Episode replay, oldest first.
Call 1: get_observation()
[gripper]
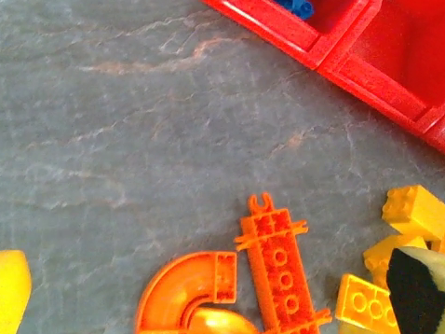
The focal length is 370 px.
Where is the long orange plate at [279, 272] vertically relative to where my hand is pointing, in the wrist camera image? 13.0 cm down
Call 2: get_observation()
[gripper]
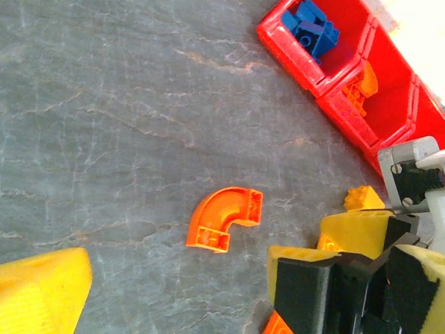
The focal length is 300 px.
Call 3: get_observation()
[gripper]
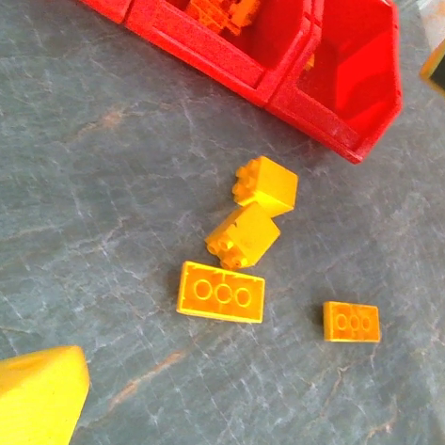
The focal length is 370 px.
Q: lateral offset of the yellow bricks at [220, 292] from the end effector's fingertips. 3.1 cm to the left
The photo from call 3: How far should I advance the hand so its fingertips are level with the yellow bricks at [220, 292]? around 13.8 cm
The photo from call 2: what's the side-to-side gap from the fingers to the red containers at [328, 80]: 11.7 cm to the right
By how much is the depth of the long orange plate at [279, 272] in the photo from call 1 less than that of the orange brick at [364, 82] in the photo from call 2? 20.1 cm
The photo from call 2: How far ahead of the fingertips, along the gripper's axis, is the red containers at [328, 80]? around 32.0 cm
